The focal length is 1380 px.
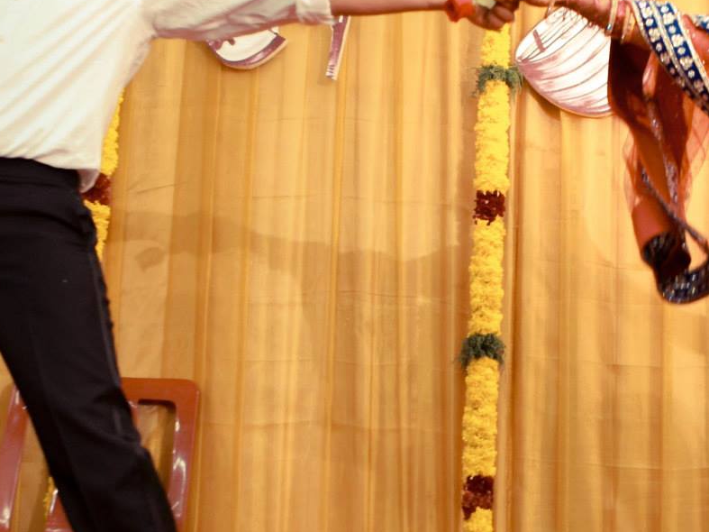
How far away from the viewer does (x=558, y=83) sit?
145 inches

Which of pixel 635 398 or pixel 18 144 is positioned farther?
pixel 635 398

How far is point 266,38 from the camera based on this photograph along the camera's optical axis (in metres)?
3.82

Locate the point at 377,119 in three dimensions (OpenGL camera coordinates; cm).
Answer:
(7, 40, -376)

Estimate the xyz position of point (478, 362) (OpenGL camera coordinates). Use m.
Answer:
(0.32, -0.25, -3.53)

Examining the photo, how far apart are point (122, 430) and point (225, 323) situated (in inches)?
52.2

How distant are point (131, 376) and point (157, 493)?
4.49 feet

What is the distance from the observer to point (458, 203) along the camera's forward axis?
3.69 metres

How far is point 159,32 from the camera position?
2.76m

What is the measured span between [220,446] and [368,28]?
1201 millimetres

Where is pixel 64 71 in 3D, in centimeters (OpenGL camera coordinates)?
(-52, 35, -260)

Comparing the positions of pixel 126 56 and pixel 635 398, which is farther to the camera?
pixel 635 398

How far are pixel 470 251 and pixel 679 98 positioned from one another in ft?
3.29

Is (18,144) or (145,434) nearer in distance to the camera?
(18,144)

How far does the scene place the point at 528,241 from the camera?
363 cm

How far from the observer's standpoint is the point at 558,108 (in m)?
3.68

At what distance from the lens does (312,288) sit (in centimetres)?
373

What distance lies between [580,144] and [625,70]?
3.11 feet

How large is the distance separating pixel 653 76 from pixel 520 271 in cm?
99

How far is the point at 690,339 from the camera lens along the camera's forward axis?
355 cm

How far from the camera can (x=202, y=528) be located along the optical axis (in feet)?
12.0
